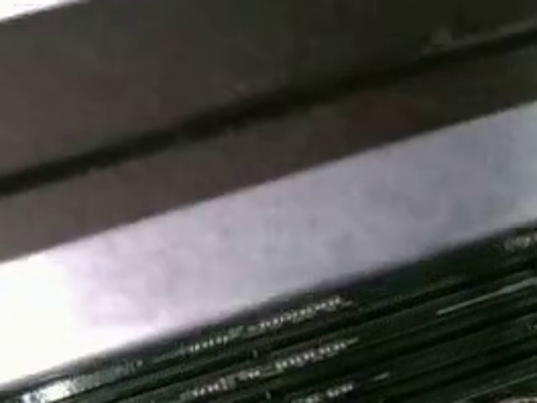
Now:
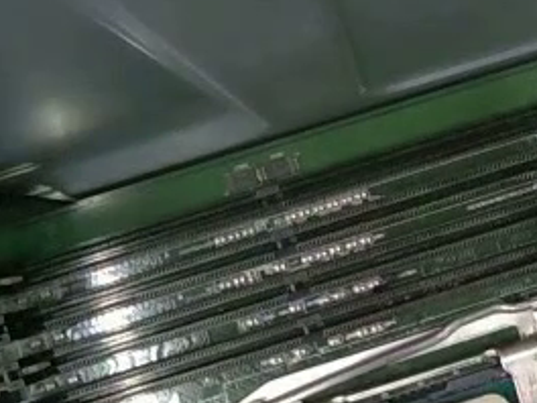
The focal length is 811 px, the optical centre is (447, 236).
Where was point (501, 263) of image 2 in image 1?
[471, 366]
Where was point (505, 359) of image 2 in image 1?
out of view
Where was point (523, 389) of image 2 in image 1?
out of view
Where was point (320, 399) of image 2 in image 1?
out of view
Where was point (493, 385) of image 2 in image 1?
out of view
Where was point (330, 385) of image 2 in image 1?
out of view
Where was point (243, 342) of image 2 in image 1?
out of view
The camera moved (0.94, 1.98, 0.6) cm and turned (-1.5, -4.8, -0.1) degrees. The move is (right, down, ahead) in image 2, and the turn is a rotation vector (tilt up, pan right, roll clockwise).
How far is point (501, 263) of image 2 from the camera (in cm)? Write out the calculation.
In image 1: (471, 366)
Lens distortion: small
Without the rotation = (471, 366) rotated by (1.5, 4.8, 0.1) degrees = (539, 345)
Parallax in y = 345 − 263 = 82 px
Pixels from centre = 345 − 236 = 109 px
Depth = (focal length × move down − pixels from centre × move ahead) ÷ parallax = (811 × 1.98 − 109 × 0.6) ÷ 82 = (1605.78 − 65.4) ÷ 82 = 1540.38 ÷ 82 = 18.8 cm
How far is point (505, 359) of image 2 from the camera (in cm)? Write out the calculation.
In image 1: out of view, so can't triangulate
Estimated depth ≈ 18.4 cm
